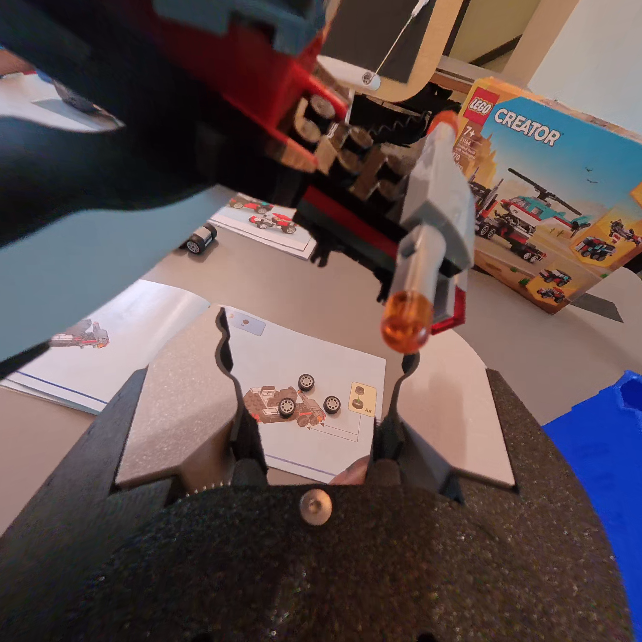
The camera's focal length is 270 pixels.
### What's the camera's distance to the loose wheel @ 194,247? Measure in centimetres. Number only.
31.2

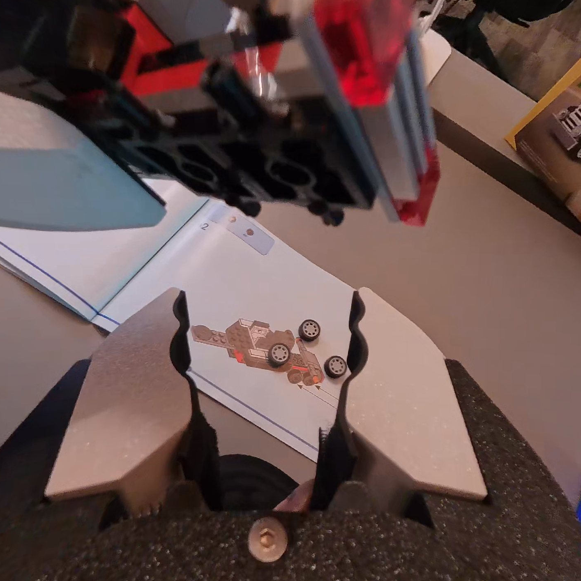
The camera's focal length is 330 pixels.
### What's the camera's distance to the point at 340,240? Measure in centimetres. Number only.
27.9

